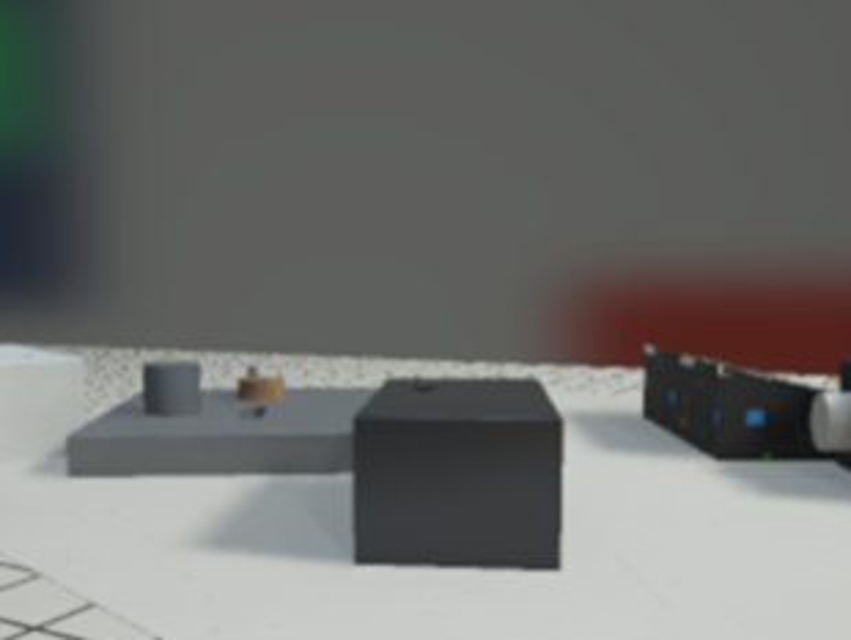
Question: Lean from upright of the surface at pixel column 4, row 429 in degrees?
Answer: roughly 0°

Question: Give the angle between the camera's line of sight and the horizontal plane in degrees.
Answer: roughly 2°

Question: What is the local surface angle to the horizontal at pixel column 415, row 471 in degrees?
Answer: roughly 90°

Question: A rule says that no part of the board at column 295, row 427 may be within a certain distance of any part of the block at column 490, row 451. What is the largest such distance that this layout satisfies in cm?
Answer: roughly 2.0 cm

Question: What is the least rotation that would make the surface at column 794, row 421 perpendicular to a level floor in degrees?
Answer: roughly 0°

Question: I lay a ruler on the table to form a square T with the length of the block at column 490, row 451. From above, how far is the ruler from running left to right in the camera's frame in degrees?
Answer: roughly 3°

